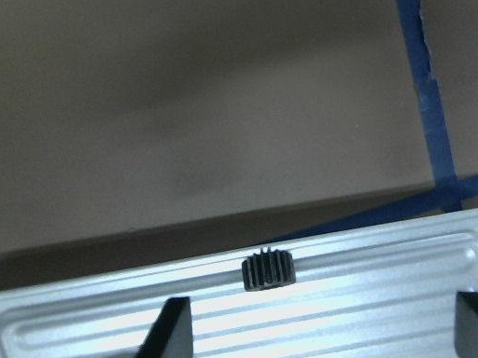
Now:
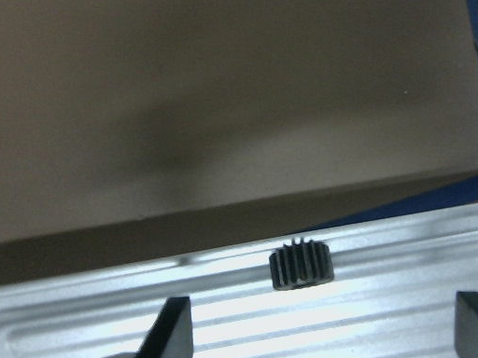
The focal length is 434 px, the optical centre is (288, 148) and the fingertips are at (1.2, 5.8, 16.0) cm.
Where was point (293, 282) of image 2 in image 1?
[260, 285]
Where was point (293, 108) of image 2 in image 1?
[264, 137]
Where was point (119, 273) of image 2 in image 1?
[115, 277]
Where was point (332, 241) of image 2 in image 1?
[295, 250]
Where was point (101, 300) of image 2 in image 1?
[97, 300]
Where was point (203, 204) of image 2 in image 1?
[185, 218]
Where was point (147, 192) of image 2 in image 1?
[138, 207]
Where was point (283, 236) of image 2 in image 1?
[253, 246]
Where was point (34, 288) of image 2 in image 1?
[40, 290]
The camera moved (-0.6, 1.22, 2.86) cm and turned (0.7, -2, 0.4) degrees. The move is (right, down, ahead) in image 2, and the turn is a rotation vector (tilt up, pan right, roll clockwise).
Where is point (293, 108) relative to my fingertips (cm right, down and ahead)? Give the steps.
In image 1: (264, 137)
Lens distortion: small
Corrected for the turn = (264, 137) rotated by (-0.7, 2, -0.4) degrees = (279, 142)
Parallax in y = 142 - 108 = 34 px
Pixels from centre = 142 - 148 = -6 px
Depth = (focal length * move down - pixels from centre * move ahead) / parallax = (434 * 1.22 - (-6) * 2.86) / 34 = (529.48 - (-17.16)) / 34 = 546.64 / 34 = 16.1 cm
Right of the camera = (x - centre x) * depth / focal length = (293 - 288) * 16.1 / 434 = 0.2 cm
Down from the camera = (y - centre y) * depth / focal length = (108 - 148) * 16.1 / 434 = -1.5 cm
Offset = (right, down, depth) - fingertips = (0.2, -1.5, 16.1) - (1.2, 5.8, 16.0) = (-1.0, -7.3, 0.1) cm
Would the fingertips close on that exact spot? no
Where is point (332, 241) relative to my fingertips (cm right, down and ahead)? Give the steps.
In image 1: (295, 250)
Lens distortion: small
Corrected for the turn = (295, 250) rotated by (-0.7, 2, -0.4) degrees = (311, 256)
Parallax in x = 311 - 332 = -21 px
Pixels from centre = 311 - 288 = 23 px
Depth = (focal length * move right - pixels from centre * move ahead) / parallax = (434 * (-0.6) - 23 * 2.86) / (-21) = (-260.4 - 65.78) / (-21) = -326.18 / (-21) = 15.5 cm
Right of the camera = (x - centre x) * depth / focal length = (332 - 288) * 15.5 / 434 = 1.6 cm
Down from the camera = (y - centre y) * depth / focal length = (241 - 148) * 15.5 / 434 = 3.3 cm
Offset = (right, down, depth) - fingertips = (1.6, 3.3, 15.5) - (1.2, 5.8, 16.0) = (0.4, -2.5, -0.5) cm
Would the fingertips close on that exact spot? no
